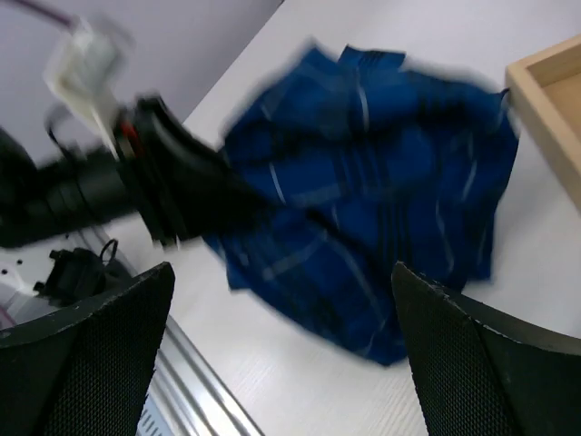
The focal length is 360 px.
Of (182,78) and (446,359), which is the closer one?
(446,359)

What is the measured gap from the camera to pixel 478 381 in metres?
0.082

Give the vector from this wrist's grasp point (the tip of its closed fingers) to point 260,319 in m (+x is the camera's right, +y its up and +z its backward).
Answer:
(-0.036, -0.112, -0.331)

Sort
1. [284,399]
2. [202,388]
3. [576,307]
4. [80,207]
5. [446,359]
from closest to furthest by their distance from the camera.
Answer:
[446,359] → [80,207] → [576,307] → [284,399] → [202,388]

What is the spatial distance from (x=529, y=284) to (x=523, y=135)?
0.623ft

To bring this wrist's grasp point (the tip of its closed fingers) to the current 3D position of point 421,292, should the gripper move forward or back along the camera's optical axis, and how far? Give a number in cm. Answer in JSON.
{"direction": "back", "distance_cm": 3.1}

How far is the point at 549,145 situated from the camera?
38.3 centimetres

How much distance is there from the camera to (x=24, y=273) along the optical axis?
0.462 m

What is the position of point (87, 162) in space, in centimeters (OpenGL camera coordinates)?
(-14.5, 4.2, -25.2)

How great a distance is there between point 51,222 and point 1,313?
0.683 m

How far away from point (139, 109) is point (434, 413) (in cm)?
25.1

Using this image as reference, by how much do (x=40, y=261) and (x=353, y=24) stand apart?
0.667 meters

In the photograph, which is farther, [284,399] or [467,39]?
[467,39]

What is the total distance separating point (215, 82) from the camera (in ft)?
2.895

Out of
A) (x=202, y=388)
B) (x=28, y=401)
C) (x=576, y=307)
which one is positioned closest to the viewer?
(x=28, y=401)

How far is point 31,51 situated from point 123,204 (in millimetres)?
573

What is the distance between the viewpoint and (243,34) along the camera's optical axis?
2.893 ft

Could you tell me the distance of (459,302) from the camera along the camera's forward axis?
101 millimetres

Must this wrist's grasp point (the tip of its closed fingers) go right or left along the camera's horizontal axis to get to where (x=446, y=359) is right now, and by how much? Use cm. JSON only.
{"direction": "right", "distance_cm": 4.8}

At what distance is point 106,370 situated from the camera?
0.310 ft

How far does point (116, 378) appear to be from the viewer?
0.100m

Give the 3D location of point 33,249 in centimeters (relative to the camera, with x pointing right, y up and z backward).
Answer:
(-34.8, -3.8, -47.6)

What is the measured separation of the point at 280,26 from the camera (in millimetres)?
799

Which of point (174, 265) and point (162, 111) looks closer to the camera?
point (162, 111)

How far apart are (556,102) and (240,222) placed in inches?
16.26

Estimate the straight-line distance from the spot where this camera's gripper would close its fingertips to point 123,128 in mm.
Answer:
153

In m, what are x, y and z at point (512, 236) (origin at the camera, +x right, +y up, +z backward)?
(0.243, -0.017, -0.385)
